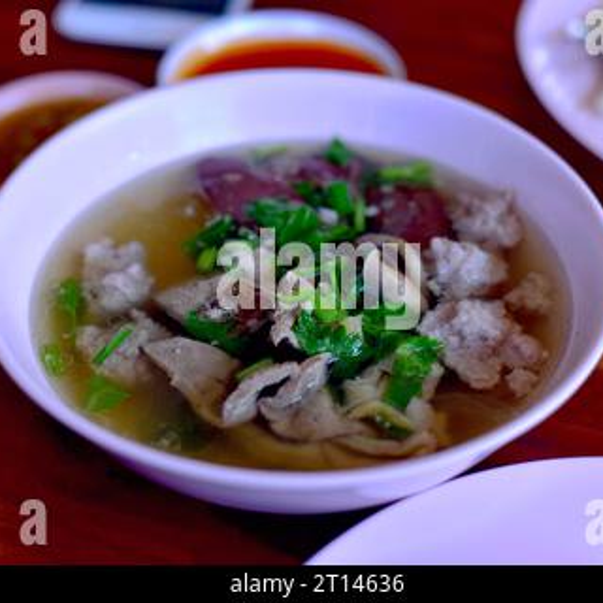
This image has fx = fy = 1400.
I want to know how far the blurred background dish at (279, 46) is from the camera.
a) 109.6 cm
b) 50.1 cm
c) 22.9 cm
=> b
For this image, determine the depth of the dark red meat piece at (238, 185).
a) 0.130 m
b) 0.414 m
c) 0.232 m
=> b
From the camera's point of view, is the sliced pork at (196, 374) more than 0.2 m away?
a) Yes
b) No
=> a
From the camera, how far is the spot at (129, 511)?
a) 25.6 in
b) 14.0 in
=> b
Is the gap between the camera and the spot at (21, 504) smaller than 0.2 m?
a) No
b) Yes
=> a
